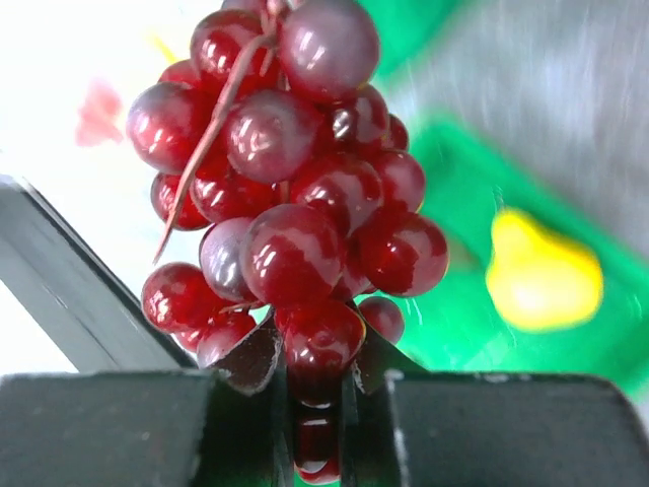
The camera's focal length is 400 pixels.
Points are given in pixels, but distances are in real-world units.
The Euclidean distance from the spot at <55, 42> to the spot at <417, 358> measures 21.9 in.
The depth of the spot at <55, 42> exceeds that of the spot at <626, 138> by 6.1 in.
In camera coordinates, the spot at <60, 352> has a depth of 19.9 in.
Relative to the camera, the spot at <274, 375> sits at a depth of 2.9 in.
